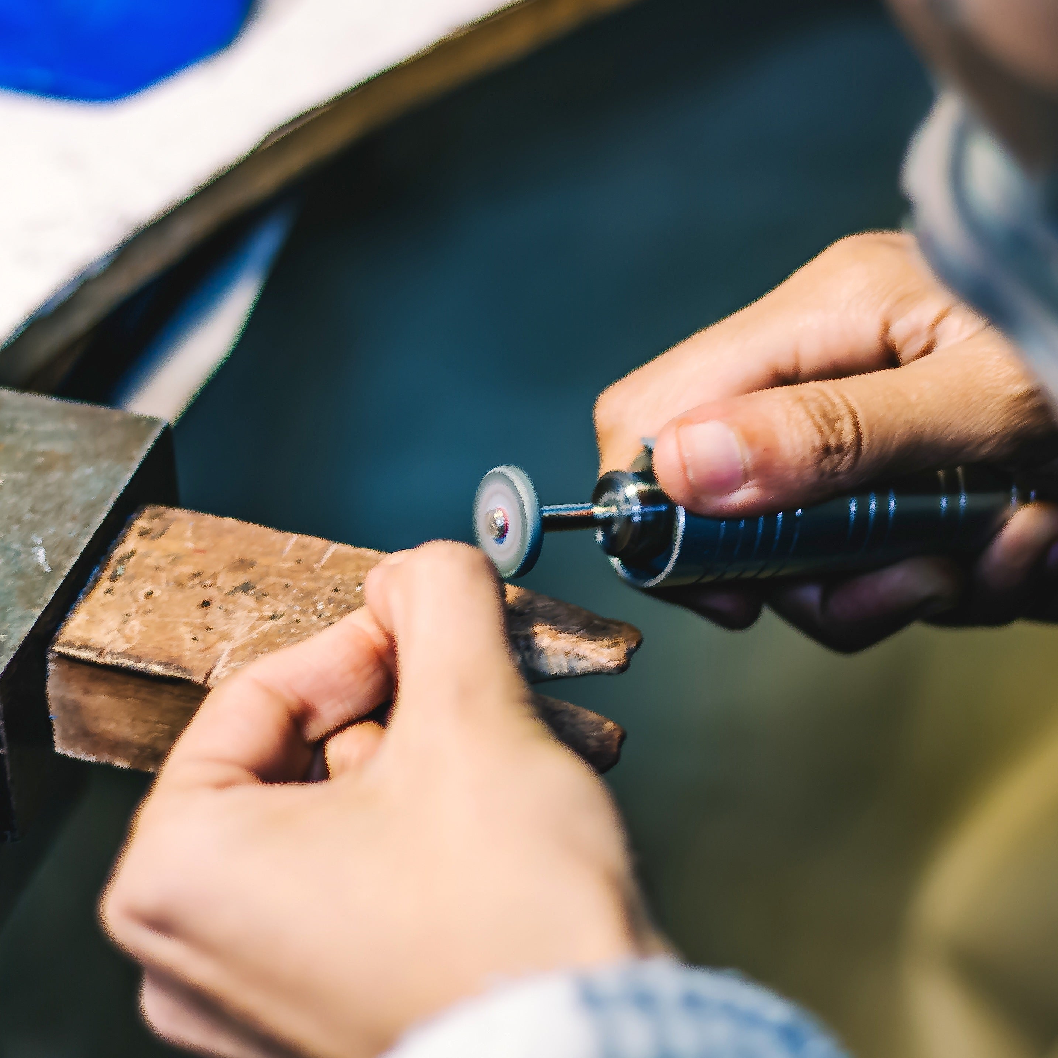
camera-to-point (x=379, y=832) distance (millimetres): 194
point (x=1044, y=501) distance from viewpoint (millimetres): 300
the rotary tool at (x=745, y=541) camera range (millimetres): 267
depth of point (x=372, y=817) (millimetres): 196
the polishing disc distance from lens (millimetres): 253
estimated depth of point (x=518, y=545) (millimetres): 251
